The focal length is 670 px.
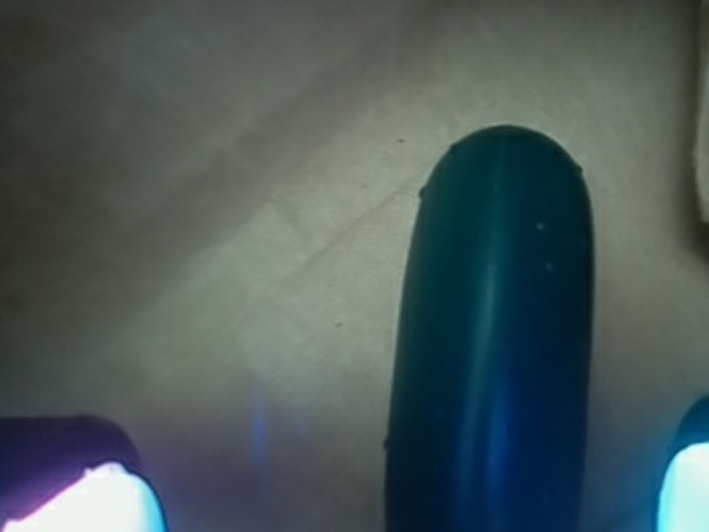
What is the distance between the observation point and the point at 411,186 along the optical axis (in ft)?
0.332

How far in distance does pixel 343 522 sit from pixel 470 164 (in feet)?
0.179

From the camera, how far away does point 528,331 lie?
82 millimetres

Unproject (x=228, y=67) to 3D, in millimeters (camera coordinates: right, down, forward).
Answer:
(-19, -29, 97)

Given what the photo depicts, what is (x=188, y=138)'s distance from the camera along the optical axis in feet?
0.322

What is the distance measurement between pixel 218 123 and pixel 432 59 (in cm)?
3.4

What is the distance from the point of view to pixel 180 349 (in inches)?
3.99

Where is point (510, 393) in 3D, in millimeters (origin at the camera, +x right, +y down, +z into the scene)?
(19, 16, 81)

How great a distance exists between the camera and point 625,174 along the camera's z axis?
0.322 feet

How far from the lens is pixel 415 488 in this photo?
0.274ft

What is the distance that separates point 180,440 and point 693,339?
7.7 cm

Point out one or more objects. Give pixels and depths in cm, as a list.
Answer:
- plastic pickle (490, 389): 8.1 cm

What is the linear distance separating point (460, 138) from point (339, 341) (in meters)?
0.036

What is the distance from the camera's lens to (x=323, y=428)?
0.099 m

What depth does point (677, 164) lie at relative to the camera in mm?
98
